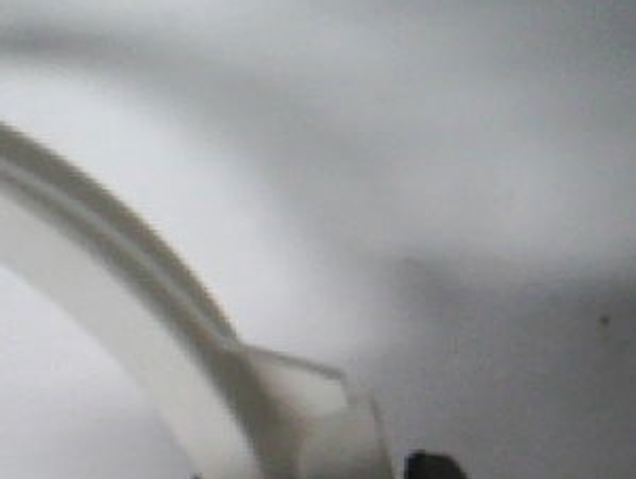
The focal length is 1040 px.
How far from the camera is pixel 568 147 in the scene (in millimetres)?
157

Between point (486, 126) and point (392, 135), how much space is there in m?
0.014

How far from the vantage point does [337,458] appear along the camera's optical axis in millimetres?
100

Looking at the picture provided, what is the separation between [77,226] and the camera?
0.090 metres

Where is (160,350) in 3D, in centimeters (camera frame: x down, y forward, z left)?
(1.0, 9.0, 1.4)

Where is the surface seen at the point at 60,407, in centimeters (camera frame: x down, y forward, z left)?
(2.7, 17.0, 4.2)

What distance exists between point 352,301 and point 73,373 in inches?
1.85

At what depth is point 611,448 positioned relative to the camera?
16.5 centimetres

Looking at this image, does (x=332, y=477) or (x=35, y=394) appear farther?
(x=35, y=394)

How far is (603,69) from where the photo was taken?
0.507ft

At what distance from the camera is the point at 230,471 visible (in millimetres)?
92

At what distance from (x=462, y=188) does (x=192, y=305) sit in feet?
0.232

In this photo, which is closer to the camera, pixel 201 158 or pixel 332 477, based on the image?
pixel 332 477

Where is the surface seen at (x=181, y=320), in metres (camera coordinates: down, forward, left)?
(0.007, 0.093, 0.012)

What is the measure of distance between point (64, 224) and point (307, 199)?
0.243ft

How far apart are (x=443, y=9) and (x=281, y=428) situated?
0.078m

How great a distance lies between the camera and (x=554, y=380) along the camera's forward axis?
0.163 metres

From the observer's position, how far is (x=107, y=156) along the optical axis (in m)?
0.162

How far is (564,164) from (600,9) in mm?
23

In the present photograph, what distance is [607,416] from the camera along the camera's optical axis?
0.164 meters

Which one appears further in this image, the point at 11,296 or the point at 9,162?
the point at 11,296
